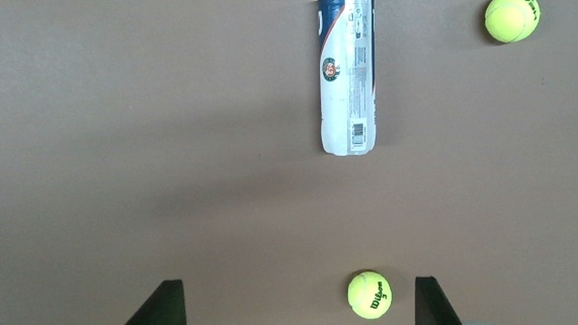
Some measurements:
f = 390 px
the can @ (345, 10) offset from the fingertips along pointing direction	33.2 centimetres.
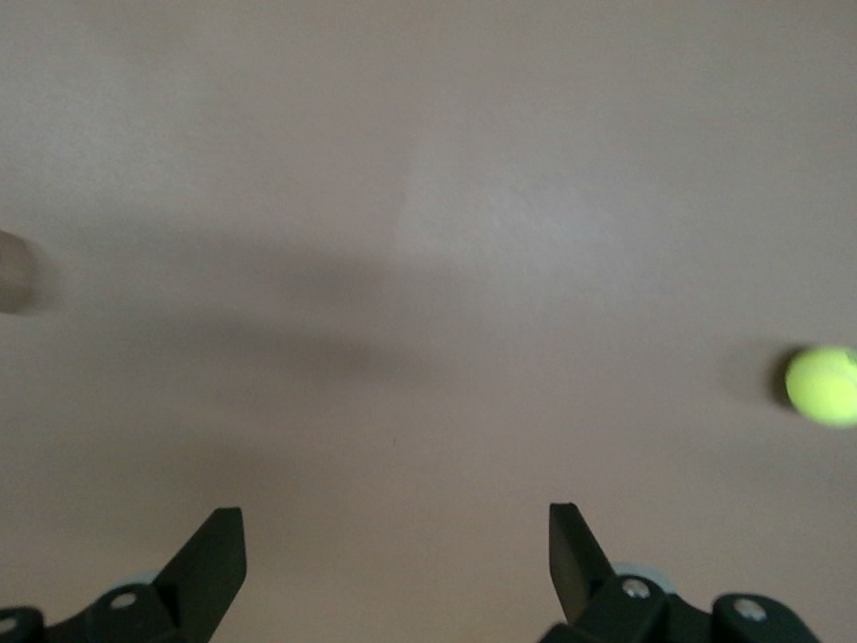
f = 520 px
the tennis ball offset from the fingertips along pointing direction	27.4 centimetres.
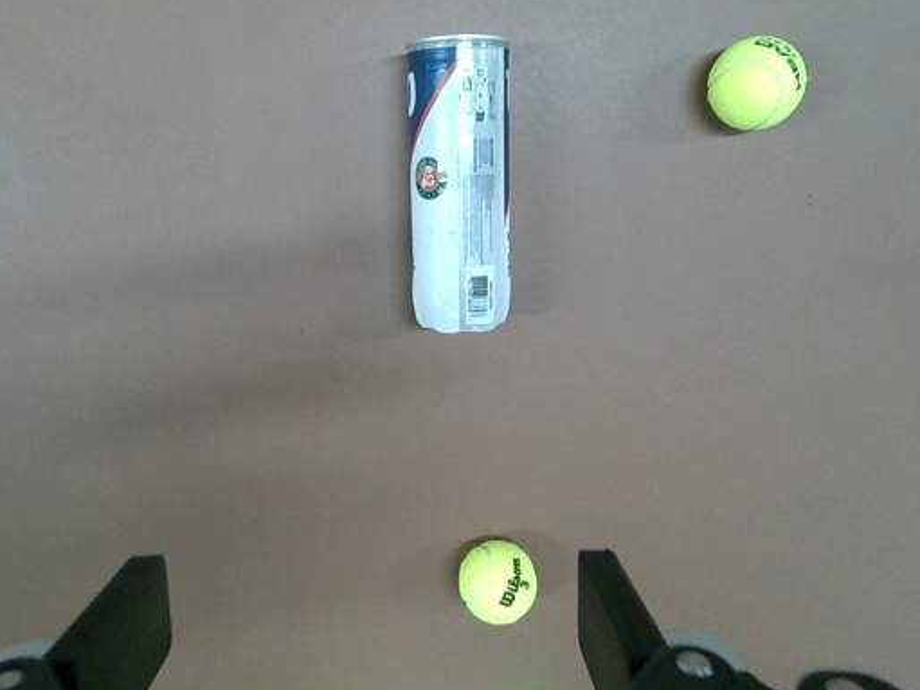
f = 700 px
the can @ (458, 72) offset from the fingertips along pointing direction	32.5 centimetres.
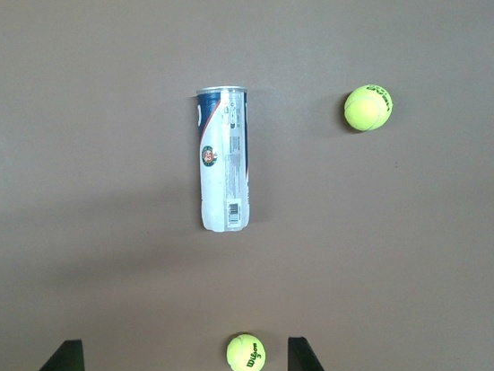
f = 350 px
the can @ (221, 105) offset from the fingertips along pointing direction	33.6 centimetres.
